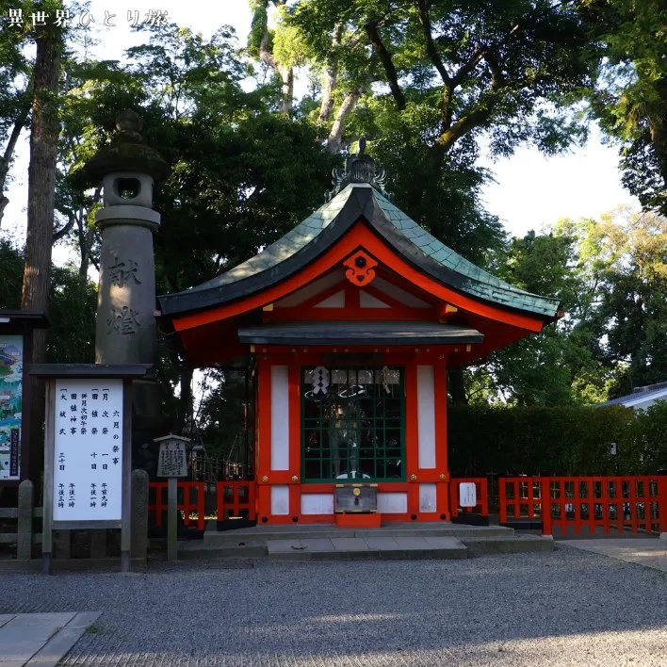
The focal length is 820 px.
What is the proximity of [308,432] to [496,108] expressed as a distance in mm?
12286

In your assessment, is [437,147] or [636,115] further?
[437,147]

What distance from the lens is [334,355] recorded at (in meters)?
12.0

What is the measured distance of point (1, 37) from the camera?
17.3 metres

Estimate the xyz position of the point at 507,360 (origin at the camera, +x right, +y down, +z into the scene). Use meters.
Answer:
(5.17, 0.80, 24.39)

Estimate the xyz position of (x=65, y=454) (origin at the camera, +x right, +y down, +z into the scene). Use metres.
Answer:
(-3.03, 1.37, 9.27)

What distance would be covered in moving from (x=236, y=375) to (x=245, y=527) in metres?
15.0

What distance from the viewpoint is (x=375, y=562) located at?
9.90 m

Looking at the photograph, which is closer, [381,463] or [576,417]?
[381,463]

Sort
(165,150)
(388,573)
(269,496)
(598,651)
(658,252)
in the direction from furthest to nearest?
1. (658,252)
2. (165,150)
3. (269,496)
4. (388,573)
5. (598,651)

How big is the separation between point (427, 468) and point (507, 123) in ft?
41.1

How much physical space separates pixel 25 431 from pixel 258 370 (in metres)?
3.34

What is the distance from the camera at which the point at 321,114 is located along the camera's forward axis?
27.6 m

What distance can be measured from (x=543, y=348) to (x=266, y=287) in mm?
15887

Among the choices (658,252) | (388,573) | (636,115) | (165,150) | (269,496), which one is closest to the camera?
(388,573)

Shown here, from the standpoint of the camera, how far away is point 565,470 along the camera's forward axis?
15266mm

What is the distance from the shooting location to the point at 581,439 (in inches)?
587

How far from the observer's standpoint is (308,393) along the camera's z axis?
12.1 m

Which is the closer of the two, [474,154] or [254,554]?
[254,554]

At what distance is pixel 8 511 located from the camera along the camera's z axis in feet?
31.3

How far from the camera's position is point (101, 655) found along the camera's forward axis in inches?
211

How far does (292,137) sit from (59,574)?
14.0 metres

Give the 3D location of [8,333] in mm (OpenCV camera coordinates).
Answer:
(-4320, 6, 10875)
